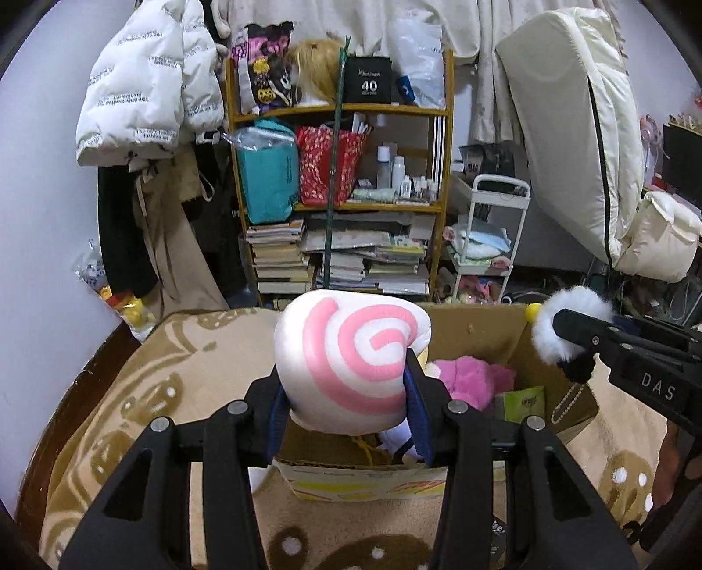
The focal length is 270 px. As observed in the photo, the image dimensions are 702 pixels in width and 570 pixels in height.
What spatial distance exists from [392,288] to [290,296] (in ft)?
1.29

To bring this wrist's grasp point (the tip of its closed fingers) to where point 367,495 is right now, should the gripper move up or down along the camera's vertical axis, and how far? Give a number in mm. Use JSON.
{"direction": "down", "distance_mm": 127}

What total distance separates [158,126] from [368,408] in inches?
27.42

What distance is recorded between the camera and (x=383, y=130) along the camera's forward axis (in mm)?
950

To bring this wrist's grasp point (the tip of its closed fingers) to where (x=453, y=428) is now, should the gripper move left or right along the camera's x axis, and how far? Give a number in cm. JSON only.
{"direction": "right", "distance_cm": 3.1}

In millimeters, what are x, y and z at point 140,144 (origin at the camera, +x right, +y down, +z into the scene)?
(-463, -317, 411)

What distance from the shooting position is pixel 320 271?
3.341ft

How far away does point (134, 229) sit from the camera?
0.66m

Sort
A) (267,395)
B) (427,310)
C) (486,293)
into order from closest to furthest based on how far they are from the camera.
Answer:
(267,395) → (427,310) → (486,293)

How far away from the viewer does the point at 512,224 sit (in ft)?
3.61

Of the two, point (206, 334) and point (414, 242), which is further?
point (414, 242)

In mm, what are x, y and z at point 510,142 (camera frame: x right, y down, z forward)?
(614, -539, 774)

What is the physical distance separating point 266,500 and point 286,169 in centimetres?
79.6

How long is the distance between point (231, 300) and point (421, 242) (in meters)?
0.81

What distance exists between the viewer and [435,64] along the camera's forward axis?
1.929 feet

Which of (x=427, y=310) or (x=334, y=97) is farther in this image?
(x=334, y=97)

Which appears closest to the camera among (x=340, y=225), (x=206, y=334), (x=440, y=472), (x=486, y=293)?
(x=440, y=472)

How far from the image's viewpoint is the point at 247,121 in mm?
704

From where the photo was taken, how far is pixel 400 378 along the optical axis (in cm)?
9.4

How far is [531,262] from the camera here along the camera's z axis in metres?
1.19

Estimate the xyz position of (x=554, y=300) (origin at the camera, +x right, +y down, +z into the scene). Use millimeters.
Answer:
(142, 10, 145)

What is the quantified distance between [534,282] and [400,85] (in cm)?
116.1

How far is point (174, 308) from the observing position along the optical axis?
2.898 feet

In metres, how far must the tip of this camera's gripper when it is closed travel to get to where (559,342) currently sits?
0.14

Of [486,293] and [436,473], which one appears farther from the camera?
[486,293]

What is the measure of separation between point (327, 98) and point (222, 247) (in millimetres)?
680

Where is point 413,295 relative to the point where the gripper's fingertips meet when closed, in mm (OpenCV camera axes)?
(262, 5, 909)
